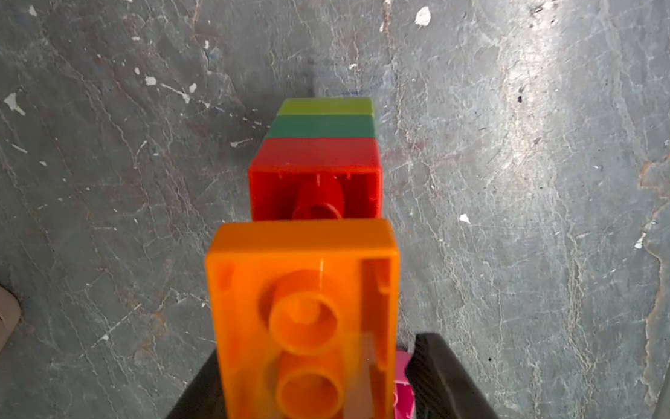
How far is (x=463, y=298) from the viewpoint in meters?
0.235

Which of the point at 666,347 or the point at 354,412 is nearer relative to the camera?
the point at 354,412

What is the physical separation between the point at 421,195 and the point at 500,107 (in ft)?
0.178

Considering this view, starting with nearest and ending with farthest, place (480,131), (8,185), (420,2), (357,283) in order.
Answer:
(357,283)
(420,2)
(480,131)
(8,185)

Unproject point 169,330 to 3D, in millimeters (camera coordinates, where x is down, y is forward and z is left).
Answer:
(64, 253, 98)

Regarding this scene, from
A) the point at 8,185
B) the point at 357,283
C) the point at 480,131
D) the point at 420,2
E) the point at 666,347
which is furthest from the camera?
the point at 666,347

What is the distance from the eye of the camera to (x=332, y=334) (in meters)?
0.071

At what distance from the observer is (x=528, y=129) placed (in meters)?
0.189

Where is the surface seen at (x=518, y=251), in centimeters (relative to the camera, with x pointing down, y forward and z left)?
(1.9, 22.0, -9.5)

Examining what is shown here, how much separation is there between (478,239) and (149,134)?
0.571 feet

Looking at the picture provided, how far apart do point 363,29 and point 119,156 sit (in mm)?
135

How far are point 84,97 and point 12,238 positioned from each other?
9.5cm

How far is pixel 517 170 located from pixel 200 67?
0.158m

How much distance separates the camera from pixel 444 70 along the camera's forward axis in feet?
0.582

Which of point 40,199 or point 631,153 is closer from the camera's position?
point 631,153

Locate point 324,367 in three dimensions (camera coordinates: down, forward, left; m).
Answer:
(0.024, 0.074, 0.002)

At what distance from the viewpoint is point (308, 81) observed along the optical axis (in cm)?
18.2

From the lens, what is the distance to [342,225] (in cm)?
7.1

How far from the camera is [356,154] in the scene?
3.92 inches

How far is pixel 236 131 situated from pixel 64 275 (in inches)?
5.25

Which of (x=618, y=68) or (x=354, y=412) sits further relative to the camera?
(x=618, y=68)

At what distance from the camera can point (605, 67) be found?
0.574 feet

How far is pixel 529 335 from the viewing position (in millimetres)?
245
